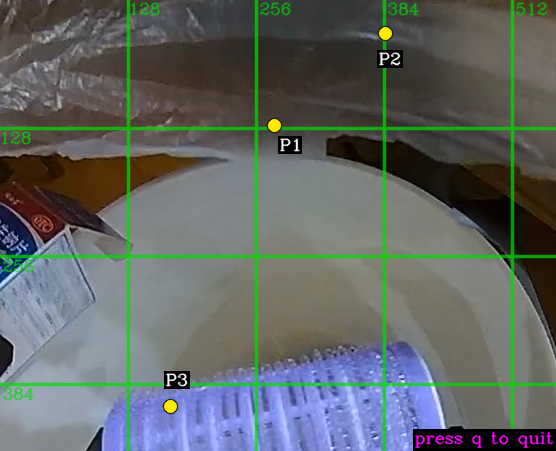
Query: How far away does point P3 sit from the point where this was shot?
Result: around 9.7 cm
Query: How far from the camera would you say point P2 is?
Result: around 8.5 cm
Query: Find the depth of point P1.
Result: around 10.4 cm
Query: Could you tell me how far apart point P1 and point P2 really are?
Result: around 3.0 cm
